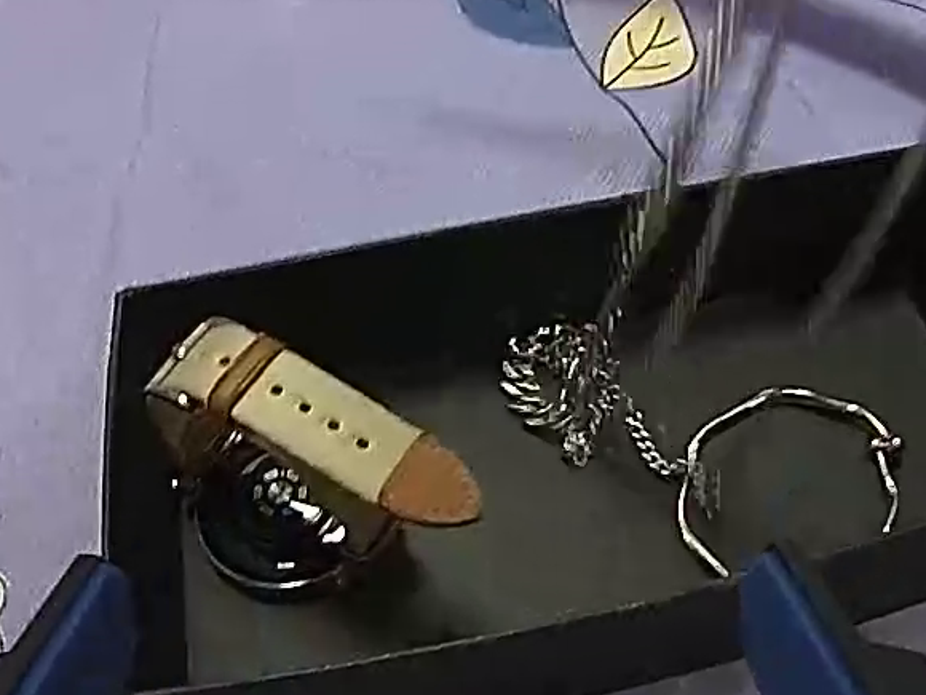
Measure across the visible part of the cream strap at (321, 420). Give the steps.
True size ~ 5.7 cm
Edge pixels: (148, 382), (449, 449)
Size in pixels = sqrt((449 - 148)**2 + (449 - 382)**2) = 308 px
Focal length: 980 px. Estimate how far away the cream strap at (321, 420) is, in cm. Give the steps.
Distance from the camera = focal length * true size / size in pixels = 980 * 5.7 / 308 = 18.1 cm
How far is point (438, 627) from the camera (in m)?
0.196
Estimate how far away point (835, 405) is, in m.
0.221
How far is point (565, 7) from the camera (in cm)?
32.4
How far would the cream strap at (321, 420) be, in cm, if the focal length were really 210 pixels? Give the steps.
Distance from the camera = focal length * true size / size in pixels = 210 * 5.7 / 308 = 3.9 cm
